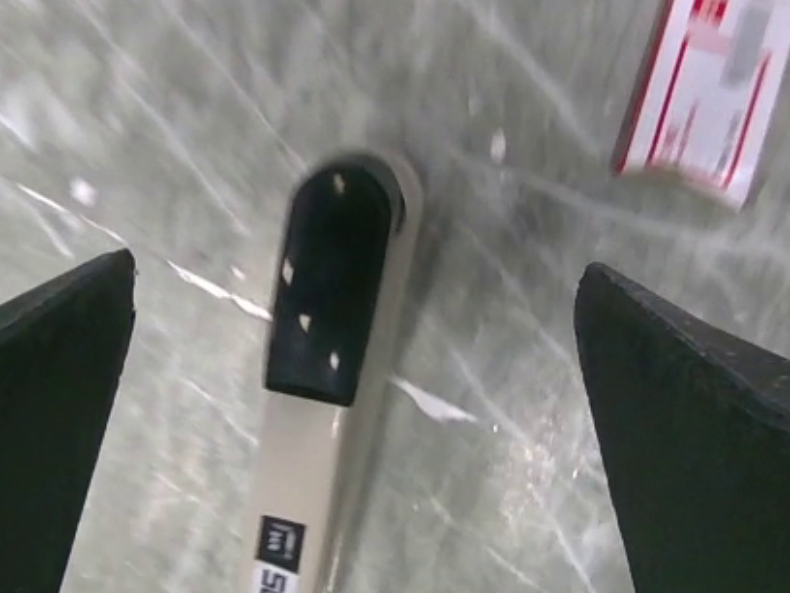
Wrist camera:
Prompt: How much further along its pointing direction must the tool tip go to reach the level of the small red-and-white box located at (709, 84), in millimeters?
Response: 94 millimeters.

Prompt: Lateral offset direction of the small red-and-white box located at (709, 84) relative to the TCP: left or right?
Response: Right.

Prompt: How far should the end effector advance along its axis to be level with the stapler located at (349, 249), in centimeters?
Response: 3 centimeters.

